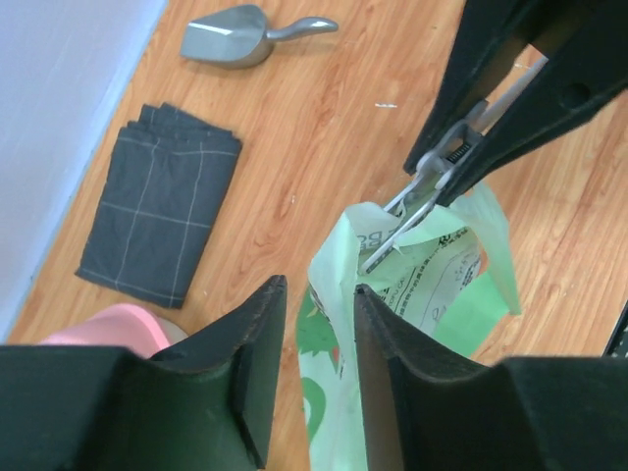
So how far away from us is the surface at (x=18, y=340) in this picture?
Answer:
~58.9 cm
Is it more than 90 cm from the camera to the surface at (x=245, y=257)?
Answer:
no
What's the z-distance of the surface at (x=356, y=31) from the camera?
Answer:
~48.0 cm
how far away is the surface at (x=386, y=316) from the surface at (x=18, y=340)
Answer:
~70.1 cm
